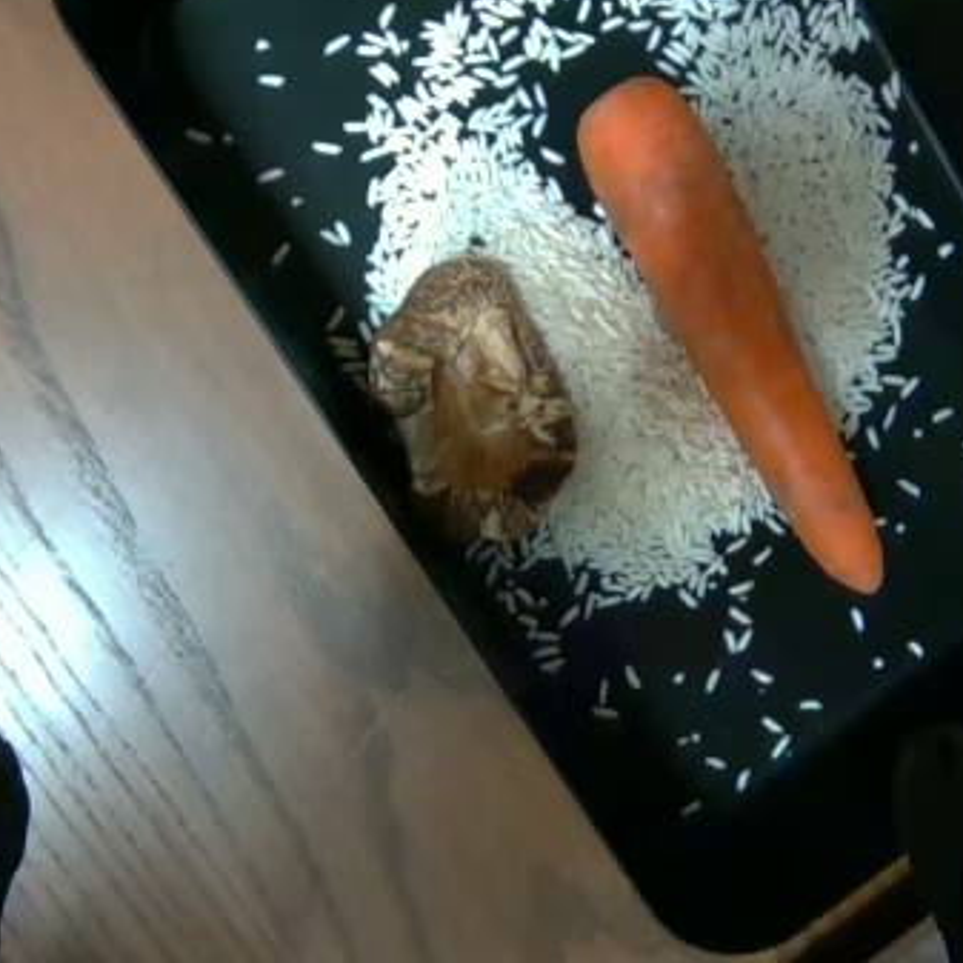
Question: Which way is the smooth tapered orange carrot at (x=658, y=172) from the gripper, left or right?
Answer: right

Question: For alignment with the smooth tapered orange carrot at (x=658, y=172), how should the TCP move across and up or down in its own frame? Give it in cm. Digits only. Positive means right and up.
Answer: (4.4, 3.6)

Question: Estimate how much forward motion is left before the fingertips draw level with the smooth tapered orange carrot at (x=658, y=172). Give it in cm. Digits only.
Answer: 14.5

